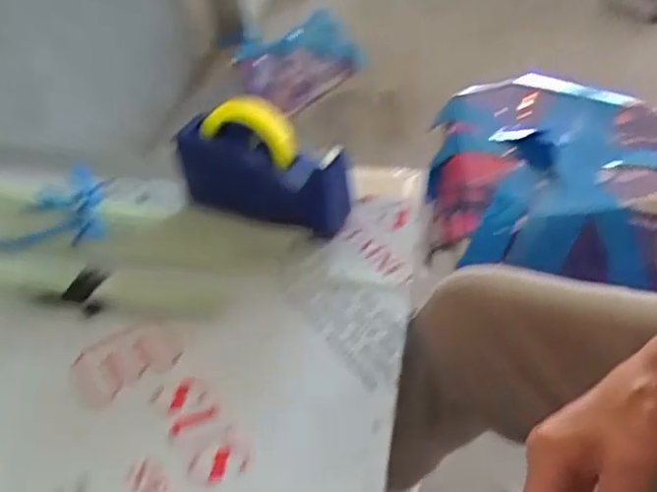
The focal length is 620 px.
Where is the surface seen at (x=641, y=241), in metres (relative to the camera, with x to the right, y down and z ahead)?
(0.368, -0.005, 0.724)

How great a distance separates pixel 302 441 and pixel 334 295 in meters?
0.17

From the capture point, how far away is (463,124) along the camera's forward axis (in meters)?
0.91

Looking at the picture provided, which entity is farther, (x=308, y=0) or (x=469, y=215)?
(x=308, y=0)

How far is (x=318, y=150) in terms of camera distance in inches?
78.00

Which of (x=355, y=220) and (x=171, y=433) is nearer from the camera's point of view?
(x=171, y=433)

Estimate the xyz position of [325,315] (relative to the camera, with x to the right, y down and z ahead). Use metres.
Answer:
(-0.004, 0.071, 0.627)

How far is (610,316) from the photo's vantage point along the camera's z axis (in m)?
0.56

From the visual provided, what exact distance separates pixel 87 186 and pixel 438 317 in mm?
486

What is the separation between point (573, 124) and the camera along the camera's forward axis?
34.04 inches

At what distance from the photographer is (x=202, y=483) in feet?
1.68

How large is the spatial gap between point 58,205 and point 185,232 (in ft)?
0.64

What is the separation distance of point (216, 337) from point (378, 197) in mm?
270

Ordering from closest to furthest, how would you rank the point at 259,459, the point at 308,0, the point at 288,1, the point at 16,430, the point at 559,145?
the point at 259,459, the point at 16,430, the point at 559,145, the point at 288,1, the point at 308,0

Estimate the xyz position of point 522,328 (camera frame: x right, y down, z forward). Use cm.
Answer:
(18.0, 7.6, 57.1)

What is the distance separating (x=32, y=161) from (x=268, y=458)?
0.54 meters

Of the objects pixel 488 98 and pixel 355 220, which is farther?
pixel 488 98

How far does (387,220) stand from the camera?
2.402 feet

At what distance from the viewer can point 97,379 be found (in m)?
0.59

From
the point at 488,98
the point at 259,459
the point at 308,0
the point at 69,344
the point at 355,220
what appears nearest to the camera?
the point at 259,459

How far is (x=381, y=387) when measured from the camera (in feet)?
1.84

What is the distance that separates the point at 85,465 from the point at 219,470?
0.11 metres

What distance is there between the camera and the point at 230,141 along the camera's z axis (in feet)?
2.23
